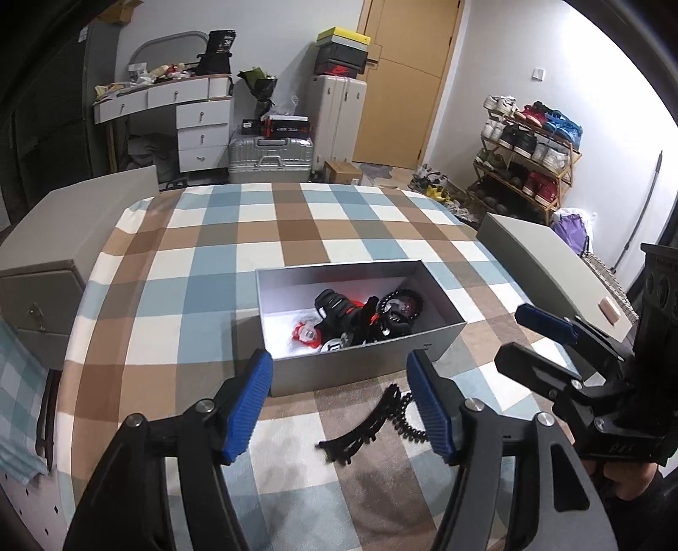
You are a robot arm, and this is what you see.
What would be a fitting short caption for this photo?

Gripper reaching toward a box of small items

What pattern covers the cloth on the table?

It has a checked pattern of blue, brown and white squares.

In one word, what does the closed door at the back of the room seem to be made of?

Wood

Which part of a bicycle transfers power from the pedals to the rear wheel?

The chain

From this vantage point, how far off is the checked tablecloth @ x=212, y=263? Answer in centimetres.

31.3cm

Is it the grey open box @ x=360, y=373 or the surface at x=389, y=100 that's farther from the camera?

The surface at x=389, y=100

